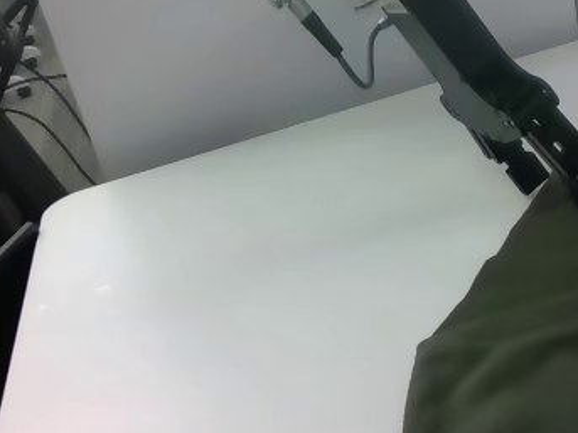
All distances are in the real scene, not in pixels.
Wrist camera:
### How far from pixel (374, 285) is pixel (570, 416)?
About 153 mm

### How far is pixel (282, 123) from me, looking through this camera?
About 797 mm

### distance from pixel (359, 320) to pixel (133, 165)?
About 344 mm

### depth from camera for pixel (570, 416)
About 413 mm

